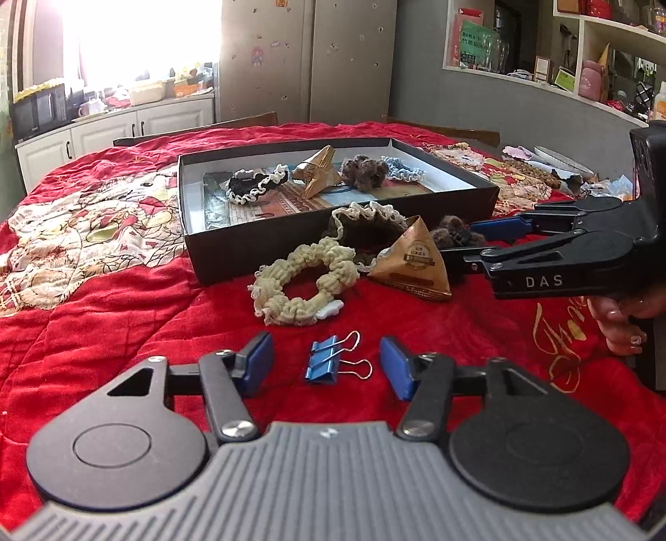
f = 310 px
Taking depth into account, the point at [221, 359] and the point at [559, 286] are 161 mm apart.
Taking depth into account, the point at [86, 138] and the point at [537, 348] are 2050 mm apart.
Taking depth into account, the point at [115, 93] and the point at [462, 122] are 2056 mm apart.
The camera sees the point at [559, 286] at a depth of 129 mm.
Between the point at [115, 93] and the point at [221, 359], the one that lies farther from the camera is the point at [115, 93].
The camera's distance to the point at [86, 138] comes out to 1264 mm.
